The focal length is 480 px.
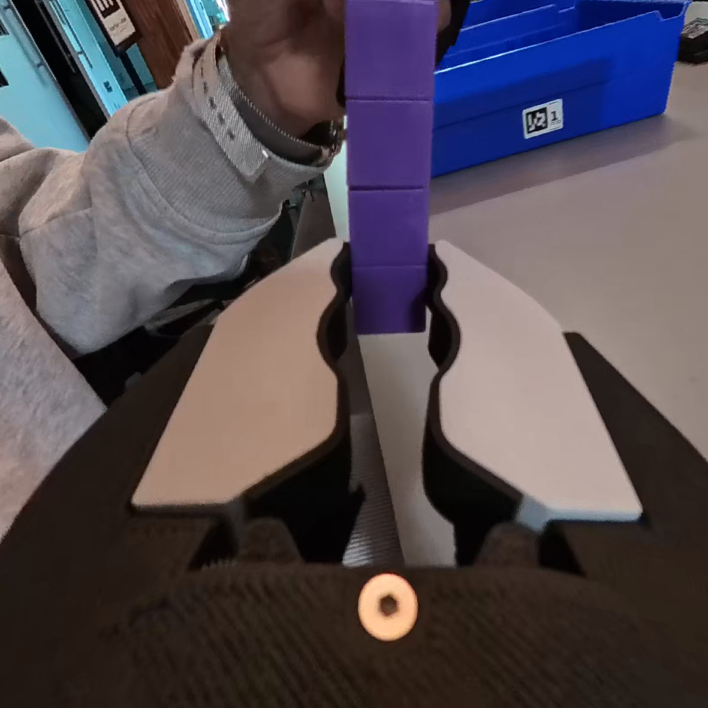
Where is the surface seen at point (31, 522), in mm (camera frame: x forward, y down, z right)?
(69, 20, -40)

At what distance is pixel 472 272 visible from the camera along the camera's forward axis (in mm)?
110

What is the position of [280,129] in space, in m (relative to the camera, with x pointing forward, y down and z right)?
(0.212, -0.106, -0.033)

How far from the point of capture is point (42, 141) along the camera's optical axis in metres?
4.04

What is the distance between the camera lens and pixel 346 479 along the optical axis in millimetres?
83

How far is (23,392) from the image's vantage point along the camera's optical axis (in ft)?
0.96

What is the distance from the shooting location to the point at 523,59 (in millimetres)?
383

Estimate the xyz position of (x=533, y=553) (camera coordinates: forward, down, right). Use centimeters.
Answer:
(6.2, 2.3, 2.2)

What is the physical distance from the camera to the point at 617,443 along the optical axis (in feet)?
0.24

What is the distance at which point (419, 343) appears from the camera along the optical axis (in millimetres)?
291

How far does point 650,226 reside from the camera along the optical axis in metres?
0.31

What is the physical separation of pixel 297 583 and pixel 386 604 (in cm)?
1.0

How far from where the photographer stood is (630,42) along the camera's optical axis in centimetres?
38.0
